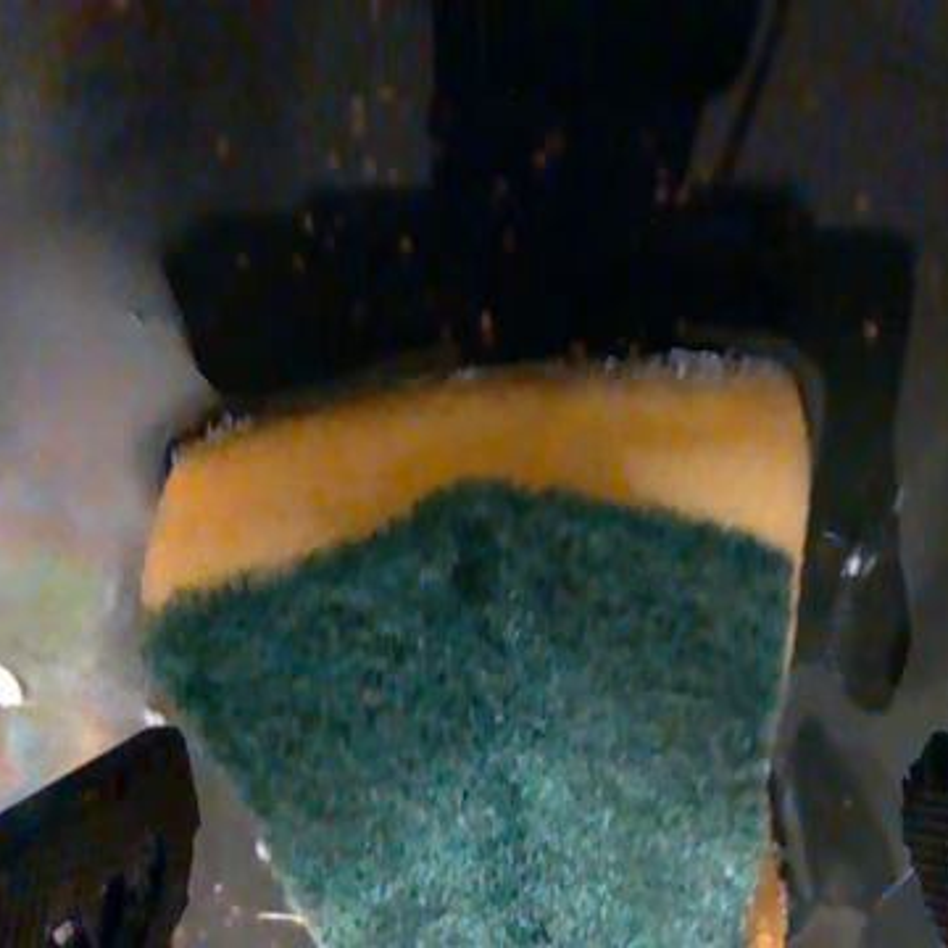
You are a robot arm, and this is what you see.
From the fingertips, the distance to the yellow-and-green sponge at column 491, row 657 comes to 1.0 inches.
